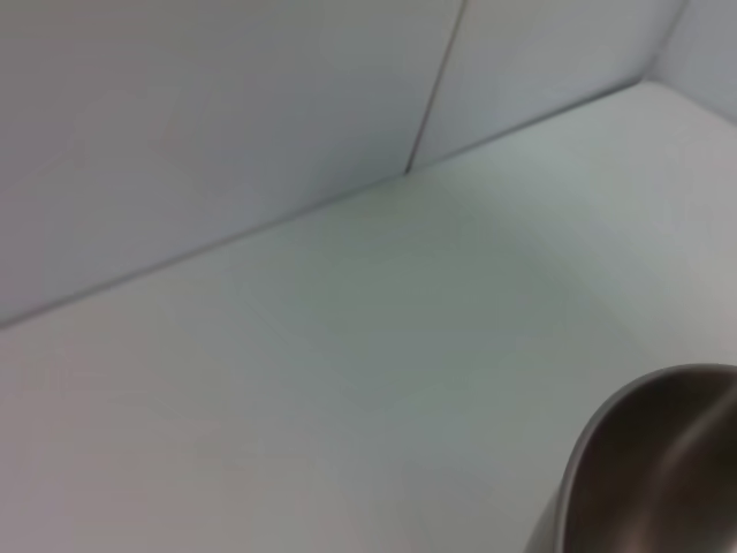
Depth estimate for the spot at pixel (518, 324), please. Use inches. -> It's about 16.7 inches away.
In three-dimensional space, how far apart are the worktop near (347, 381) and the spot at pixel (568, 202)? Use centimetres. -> approx 26.4 centimetres
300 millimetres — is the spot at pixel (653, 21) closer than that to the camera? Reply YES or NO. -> NO
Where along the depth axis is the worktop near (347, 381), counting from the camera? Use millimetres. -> I'd estimate 363 millimetres.
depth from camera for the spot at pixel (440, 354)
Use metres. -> 0.392 metres from the camera.
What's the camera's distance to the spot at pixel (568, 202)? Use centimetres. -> The depth is 53.6 centimetres.
